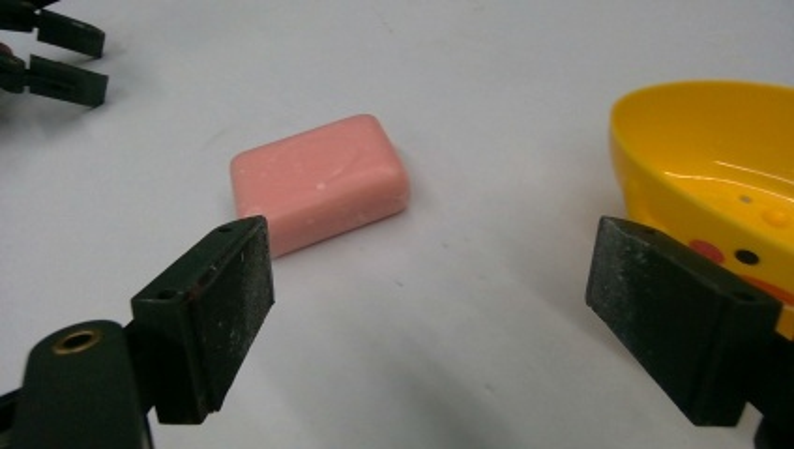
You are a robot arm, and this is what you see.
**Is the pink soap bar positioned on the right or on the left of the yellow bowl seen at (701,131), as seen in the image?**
left

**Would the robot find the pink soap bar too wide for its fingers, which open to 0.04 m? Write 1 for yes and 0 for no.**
1

